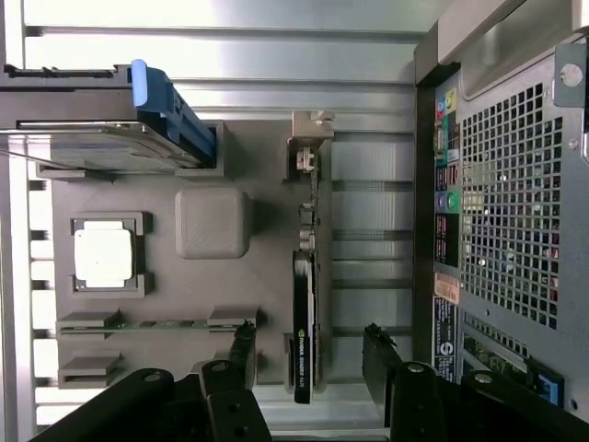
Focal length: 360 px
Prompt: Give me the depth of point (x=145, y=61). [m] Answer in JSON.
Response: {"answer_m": 0.286}

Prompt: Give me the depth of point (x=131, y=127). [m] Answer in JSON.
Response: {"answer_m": 0.138}

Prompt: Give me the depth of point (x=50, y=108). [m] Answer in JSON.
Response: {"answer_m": 0.133}

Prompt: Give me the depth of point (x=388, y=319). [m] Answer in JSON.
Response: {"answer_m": 0.298}

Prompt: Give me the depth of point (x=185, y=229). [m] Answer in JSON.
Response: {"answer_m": 0.146}

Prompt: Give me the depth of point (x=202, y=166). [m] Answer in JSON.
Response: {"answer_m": 0.242}

